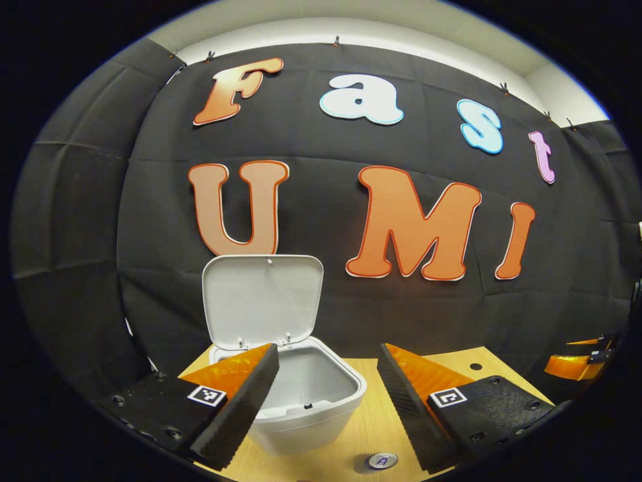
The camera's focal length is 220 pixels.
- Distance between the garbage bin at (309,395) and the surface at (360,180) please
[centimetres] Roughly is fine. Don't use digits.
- Sixty-three centimetres
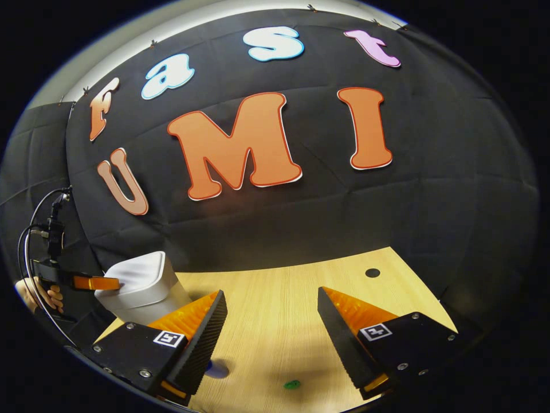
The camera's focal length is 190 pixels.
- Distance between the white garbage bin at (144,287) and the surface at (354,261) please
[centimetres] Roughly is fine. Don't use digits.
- Sixty-one centimetres
